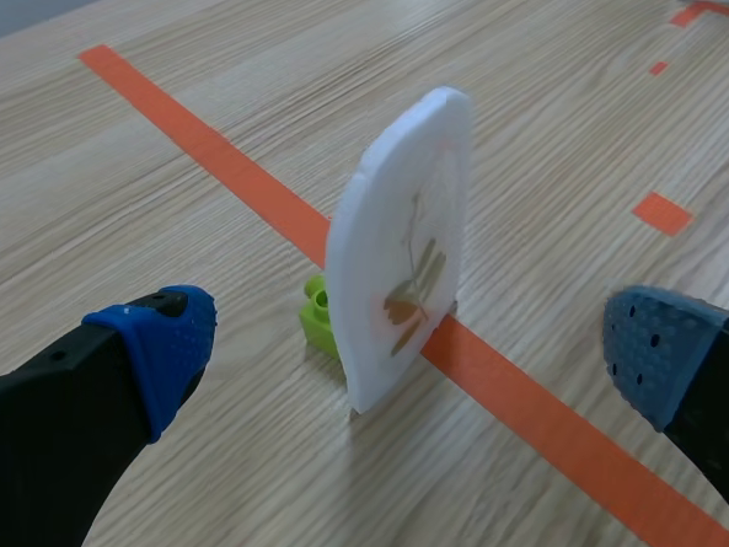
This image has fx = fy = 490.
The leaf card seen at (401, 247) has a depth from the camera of 11.9 cm.
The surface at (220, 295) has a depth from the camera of 19.2 cm.
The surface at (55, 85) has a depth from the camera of 29.1 cm.
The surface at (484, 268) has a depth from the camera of 19.4 cm.
